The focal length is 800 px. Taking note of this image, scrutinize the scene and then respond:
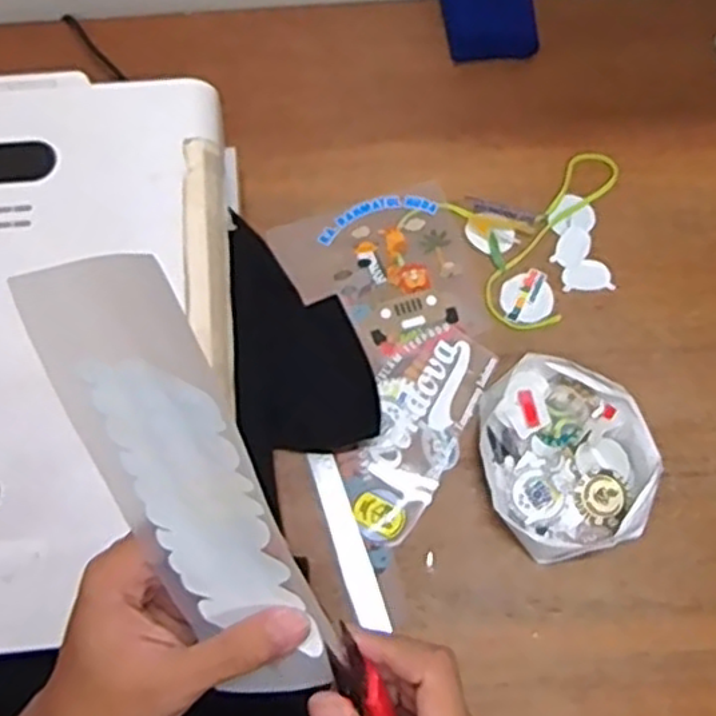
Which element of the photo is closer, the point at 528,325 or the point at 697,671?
the point at 697,671

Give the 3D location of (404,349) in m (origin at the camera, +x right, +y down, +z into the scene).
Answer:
(0.050, -0.009, 0.861)

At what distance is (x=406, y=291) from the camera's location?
34.80 inches

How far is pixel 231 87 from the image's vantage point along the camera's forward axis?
0.968m

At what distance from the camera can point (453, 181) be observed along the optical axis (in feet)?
3.057

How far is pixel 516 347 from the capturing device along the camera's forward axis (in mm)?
858

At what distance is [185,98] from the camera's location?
0.751m

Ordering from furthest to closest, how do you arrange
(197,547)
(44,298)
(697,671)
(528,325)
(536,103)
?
(536,103)
(528,325)
(697,671)
(197,547)
(44,298)

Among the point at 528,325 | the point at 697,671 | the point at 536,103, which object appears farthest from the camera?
the point at 536,103

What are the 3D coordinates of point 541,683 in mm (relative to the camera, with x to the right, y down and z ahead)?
(175, 310, 752)

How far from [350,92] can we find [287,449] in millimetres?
456

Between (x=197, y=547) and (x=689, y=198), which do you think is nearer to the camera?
(x=197, y=547)

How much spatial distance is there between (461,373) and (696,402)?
0.840ft

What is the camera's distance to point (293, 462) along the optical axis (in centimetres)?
81.6

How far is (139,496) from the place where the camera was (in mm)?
305

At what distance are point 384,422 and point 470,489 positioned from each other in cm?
11.2

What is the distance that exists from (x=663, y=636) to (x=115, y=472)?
643mm

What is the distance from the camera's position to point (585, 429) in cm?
80.6

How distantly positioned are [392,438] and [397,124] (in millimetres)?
389

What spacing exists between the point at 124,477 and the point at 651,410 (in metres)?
0.672

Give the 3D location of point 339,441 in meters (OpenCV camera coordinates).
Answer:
(-0.018, 0.086, 0.820)

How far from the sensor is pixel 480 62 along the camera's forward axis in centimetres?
99.1

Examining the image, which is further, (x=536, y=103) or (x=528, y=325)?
(x=536, y=103)
